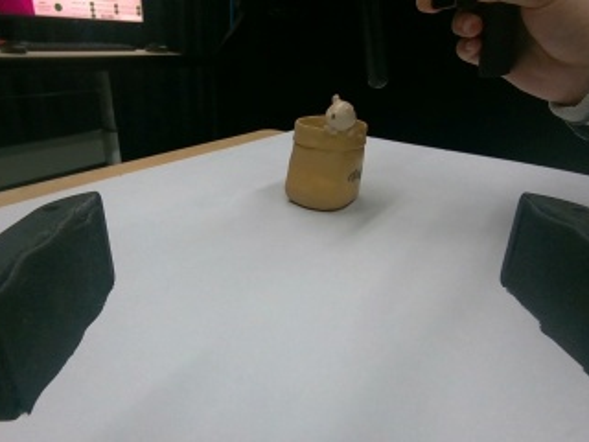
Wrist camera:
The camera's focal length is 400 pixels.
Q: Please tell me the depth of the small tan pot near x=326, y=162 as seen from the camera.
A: 375mm
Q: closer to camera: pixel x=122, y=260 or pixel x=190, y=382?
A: Pixel x=190, y=382
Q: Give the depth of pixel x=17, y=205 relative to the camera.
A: 370mm
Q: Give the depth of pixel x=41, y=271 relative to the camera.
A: 66mm
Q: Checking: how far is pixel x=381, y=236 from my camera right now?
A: 353mm
